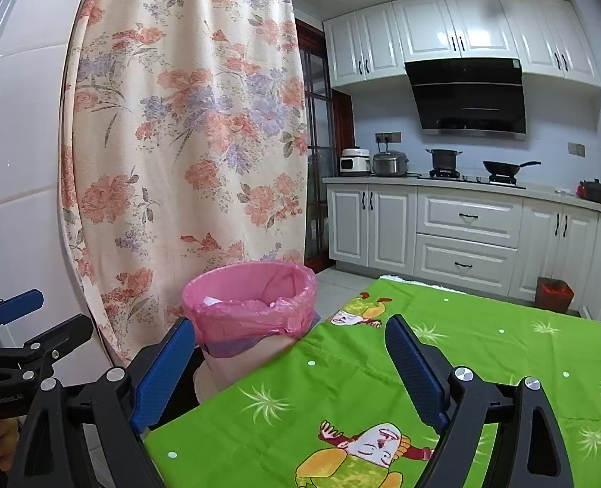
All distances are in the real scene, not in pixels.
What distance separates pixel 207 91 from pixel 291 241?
496 millimetres

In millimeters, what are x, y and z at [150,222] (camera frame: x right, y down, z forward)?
(-318, -47, 500)

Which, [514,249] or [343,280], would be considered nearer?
[514,249]

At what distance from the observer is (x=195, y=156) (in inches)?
21.10

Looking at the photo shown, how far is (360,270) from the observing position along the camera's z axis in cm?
216.1

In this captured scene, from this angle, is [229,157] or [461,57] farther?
[461,57]

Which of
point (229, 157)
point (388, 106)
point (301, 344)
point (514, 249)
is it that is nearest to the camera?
point (301, 344)

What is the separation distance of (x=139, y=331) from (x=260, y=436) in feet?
1.23

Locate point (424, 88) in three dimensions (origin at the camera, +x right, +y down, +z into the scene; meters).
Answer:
(0.957, -1.188, 1.616)

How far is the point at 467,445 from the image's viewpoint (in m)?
0.04

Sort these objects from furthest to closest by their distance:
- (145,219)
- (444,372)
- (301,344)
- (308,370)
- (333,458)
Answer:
(145,219), (301,344), (308,370), (333,458), (444,372)

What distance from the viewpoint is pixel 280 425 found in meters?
0.26

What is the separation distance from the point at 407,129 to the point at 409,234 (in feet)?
3.29

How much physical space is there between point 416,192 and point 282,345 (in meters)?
1.59

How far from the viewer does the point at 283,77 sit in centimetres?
70.7

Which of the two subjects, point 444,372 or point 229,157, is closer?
point 444,372

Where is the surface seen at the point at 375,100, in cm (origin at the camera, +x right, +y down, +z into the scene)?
(71.5, -136.0, 218.3)

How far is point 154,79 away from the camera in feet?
1.45

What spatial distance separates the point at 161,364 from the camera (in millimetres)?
80

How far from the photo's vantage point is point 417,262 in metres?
1.77

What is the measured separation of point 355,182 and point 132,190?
1.74 meters

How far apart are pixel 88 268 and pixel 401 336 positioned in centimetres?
52.4

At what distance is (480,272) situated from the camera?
1.45 metres
